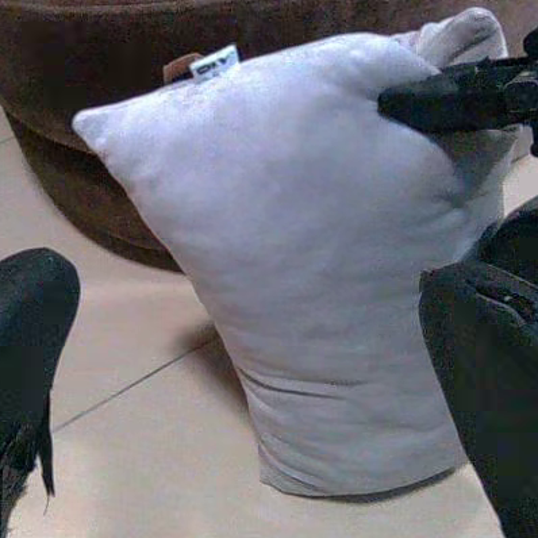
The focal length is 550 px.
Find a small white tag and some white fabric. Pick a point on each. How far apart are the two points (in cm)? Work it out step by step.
Small white tag: pixel (216, 62), depth ≈ 33.3 cm
White fabric: pixel (304, 210), depth ≈ 32.5 cm
Difference across the image ≈ 10.3 cm
Depth difference = 33.3 - 32.5 = 0.8 cm
Total distance = √(difference across the image² + depth difference²) = √(10.3² + 0.8²) = 10.3 cm
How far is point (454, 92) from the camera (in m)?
0.279
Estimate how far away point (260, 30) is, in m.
0.406
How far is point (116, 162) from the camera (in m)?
0.343
